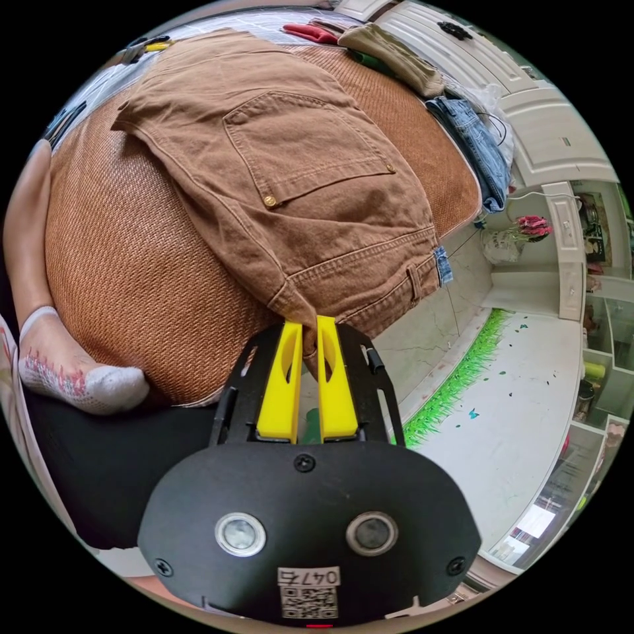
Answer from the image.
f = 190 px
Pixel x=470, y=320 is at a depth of 142.8 centimetres.
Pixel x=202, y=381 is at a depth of 20.5 centimetres.
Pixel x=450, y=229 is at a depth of 34.0 centimetres.
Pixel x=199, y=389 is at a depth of 20.6 centimetres.
